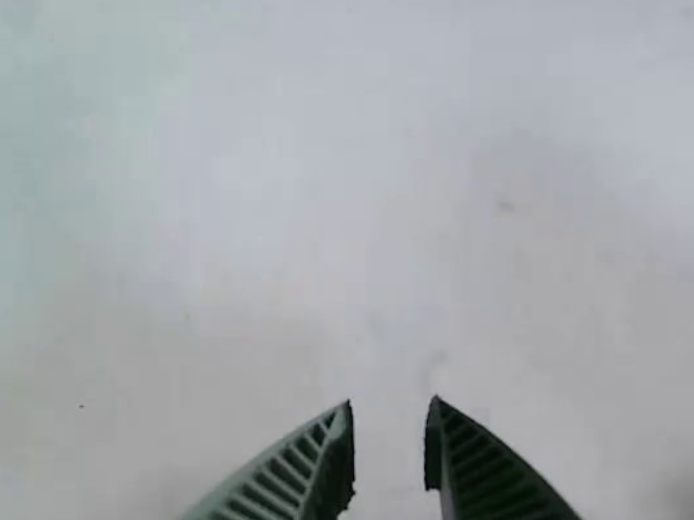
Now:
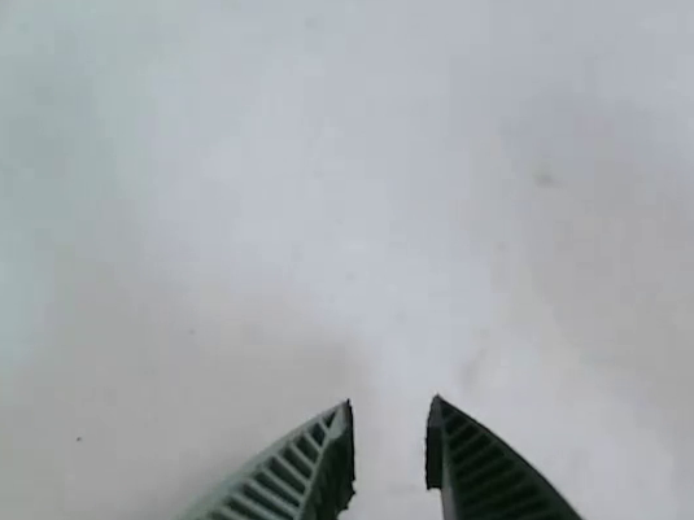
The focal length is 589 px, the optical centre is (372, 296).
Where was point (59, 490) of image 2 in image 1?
[55, 452]
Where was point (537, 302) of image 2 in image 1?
[490, 306]
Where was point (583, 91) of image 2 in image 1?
[537, 127]
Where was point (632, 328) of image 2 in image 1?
[570, 332]
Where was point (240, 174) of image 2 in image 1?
[235, 180]
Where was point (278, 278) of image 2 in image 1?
[264, 273]
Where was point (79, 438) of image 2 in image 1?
[77, 406]
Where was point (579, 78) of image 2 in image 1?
[534, 115]
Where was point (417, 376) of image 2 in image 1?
[382, 365]
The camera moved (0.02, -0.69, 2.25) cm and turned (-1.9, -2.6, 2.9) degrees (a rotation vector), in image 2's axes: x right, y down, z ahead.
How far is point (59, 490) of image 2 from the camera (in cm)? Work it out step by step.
In image 1: (55, 452)
Lens distortion: small
With the camera's turn undone = (55, 452) rotated by (1.9, 2.6, -2.9) degrees = (99, 443)
Parallax in y = 443 - 490 = -47 px
Pixels from centre = 443 - 296 = 147 px
Depth = (focal length * move down - pixels from centre * move ahead) / parallax = (589 * (-0.69) - 147 * 2.25) / (-47) = (-406.41 - 330.75) / (-47) = -737.16 / (-47) = 15.7 cm
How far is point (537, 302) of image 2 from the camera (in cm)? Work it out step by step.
In image 1: (490, 306)
Lens distortion: small
With the camera's turn undone = (490, 306) rotated by (1.9, 2.6, -2.9) degrees = (518, 280)
Parallax in y = 280 - 302 = -22 px
Pixels from centre = 280 - 296 = -16 px
Depth = (focal length * move down - pixels from centre * move ahead) / parallax = (589 * (-0.69) - (-16) * 2.25) / (-22) = (-406.41 - (-36)) / (-22) = -370.41 / (-22) = 16.8 cm
